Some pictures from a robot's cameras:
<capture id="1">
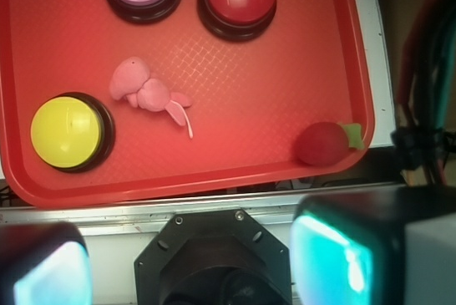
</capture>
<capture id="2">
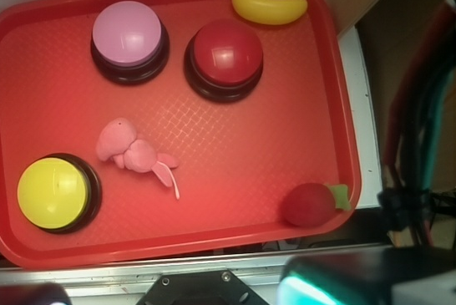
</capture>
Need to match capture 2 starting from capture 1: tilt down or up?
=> up
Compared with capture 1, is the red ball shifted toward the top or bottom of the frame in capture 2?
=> bottom
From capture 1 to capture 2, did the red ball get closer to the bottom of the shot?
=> yes
